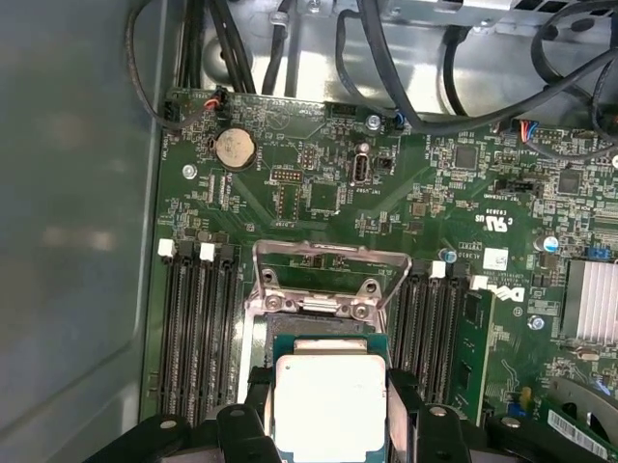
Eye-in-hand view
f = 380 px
Operator: Tell me the distance between the camera and the finned heatsink located at (590, 303).
[a] 99 mm [b] 49 mm [c] 197 mm [d] 394 mm
Robot: [c]
Operator: The load plate located at (333, 275) is less than 90 mm from camera, true?
[a] Yes [b] No
Robot: [b]
Operator: quick q: pixel (514, 249) under 400 mm from the cam?
[a] Yes [b] No
Robot: [a]
